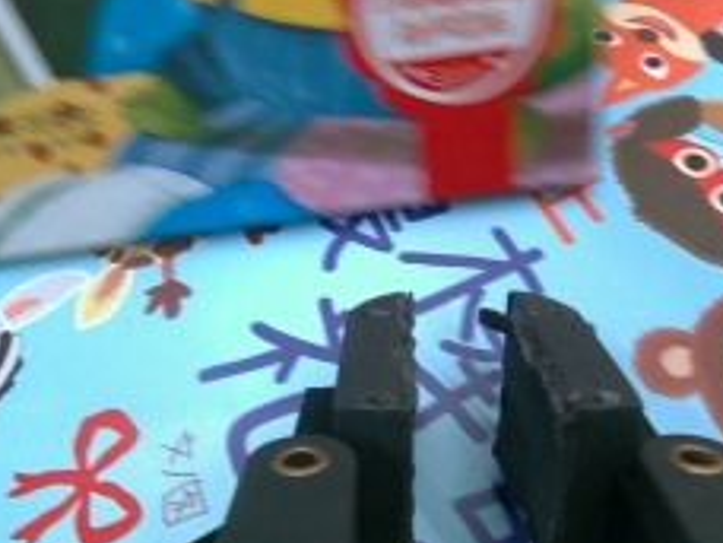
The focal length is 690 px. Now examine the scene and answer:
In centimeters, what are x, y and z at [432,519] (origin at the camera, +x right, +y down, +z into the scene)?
(1.1, 3.8, 10.2)

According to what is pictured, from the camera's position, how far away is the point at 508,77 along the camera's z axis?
12.2 cm

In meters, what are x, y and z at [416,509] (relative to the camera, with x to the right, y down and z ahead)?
(0.009, 0.036, 0.103)

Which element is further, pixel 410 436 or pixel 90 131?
pixel 90 131

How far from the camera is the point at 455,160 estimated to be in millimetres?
129

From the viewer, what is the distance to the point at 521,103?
0.124 metres

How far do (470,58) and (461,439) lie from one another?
2.55 inches

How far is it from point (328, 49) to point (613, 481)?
0.084 meters

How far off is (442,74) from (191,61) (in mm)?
43

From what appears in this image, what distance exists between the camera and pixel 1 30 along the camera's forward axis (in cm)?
12.0

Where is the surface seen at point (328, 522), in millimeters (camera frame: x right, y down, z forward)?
(-3, 22, 59)

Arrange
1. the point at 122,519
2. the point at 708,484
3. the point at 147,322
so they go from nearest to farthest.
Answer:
the point at 708,484
the point at 122,519
the point at 147,322

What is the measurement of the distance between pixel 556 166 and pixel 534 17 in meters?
0.027

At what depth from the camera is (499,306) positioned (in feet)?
0.399

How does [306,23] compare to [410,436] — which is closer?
[410,436]

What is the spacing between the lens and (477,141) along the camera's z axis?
127 mm

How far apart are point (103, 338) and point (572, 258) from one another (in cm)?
8.7

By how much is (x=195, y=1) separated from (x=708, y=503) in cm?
10.5

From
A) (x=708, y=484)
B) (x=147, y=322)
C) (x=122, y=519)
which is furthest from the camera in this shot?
(x=147, y=322)

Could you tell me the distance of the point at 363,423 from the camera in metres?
0.072

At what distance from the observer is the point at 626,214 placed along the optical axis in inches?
5.07

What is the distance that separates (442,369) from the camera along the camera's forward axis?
0.116 m

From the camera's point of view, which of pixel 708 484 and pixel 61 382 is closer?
pixel 708 484
